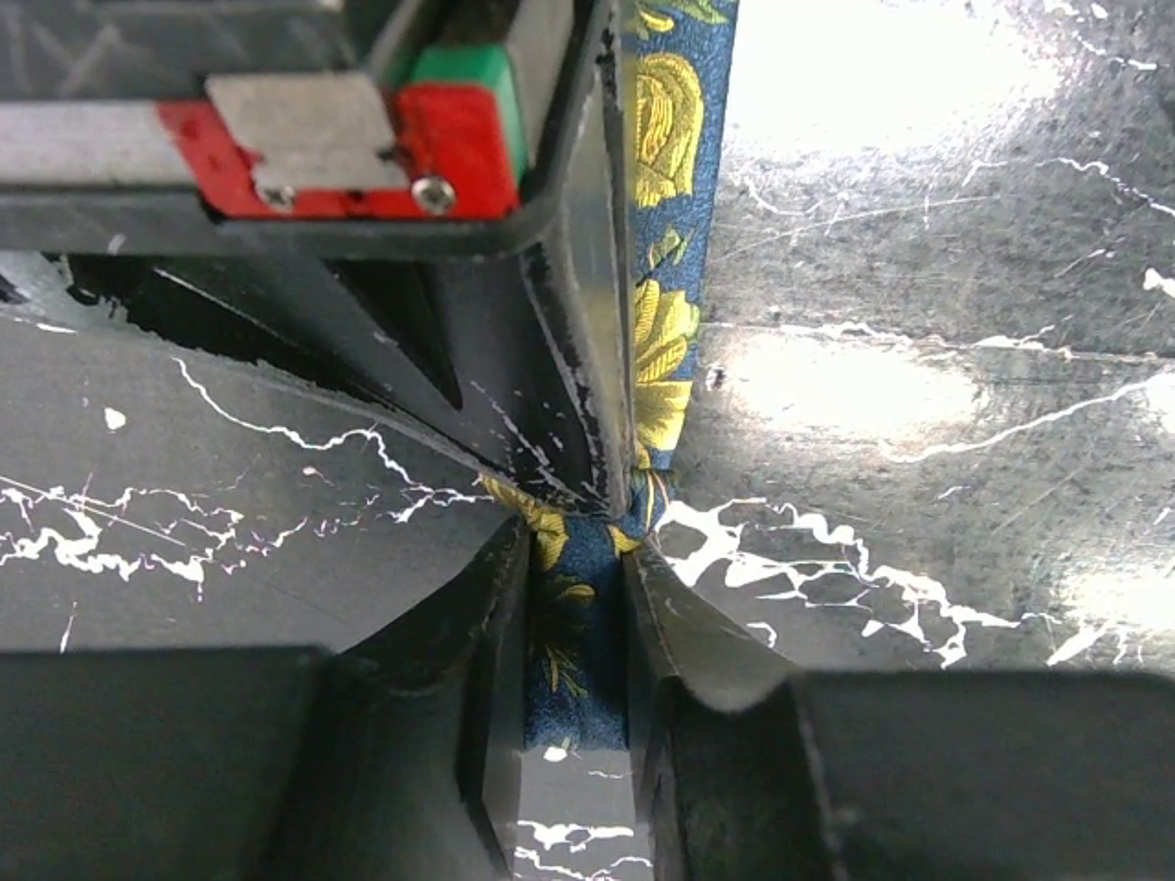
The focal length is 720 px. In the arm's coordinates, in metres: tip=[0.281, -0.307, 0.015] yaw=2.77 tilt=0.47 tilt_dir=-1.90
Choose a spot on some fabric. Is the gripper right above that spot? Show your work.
Fabric: pixel (683, 37)
Going straight down, the gripper lands at: (580, 540)
Gap right in the picture ≈ 0.014 m
Gap up in the picture ≈ 0.091 m
Picture right, in the arm's axes = (cos(yaw), sin(yaw)) = (cos(2.77), sin(2.77)) = (-0.932, 0.363)
Picture up, in the arm's axes = (-sin(yaw), cos(yaw)) = (-0.363, -0.932)
Move = gap right × picture right + gap up × picture up = 0.014 × (-0.932, 0.363) + 0.091 × (-0.363, -0.932) = (-0.046, -0.080) m
New position = tip + move = (0.281, -0.307) + (-0.046, -0.080) = (0.235, -0.387) m
Distance to move = √((-0.046)² + (-0.080)²) = 0.092 m
Lined up (within 0.02 m)? 0.092 ≥ 0.02, so no
